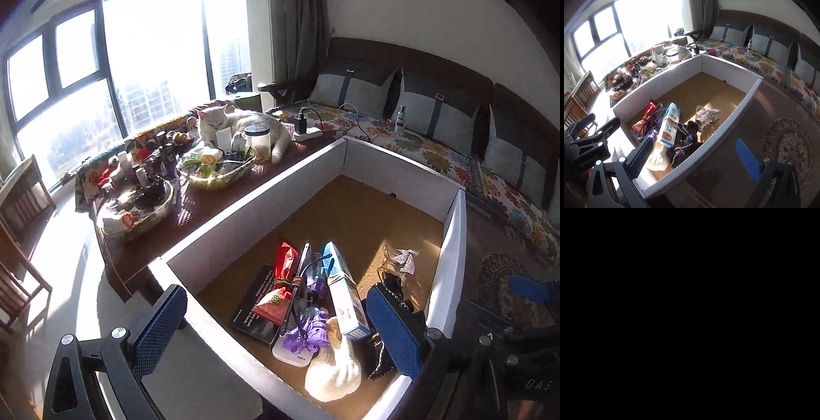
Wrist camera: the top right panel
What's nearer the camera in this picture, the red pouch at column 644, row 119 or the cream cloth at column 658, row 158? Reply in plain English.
Looking at the red pouch at column 644, row 119 and the cream cloth at column 658, row 158, the camera sits closer to the cream cloth.
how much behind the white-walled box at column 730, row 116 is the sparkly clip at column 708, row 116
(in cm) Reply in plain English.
The depth of the sparkly clip at column 708, row 116 minus the depth of the white-walled box at column 730, row 116 comes out to 6.2 centimeters.
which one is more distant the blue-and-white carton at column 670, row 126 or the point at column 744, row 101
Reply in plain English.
Given the blue-and-white carton at column 670, row 126 and the point at column 744, row 101, the farther one from the lens is the blue-and-white carton at column 670, row 126.
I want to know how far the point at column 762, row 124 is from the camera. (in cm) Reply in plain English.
From the look of it, the point at column 762, row 124 is 27.7 centimeters from the camera.
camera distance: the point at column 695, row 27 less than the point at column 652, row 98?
No
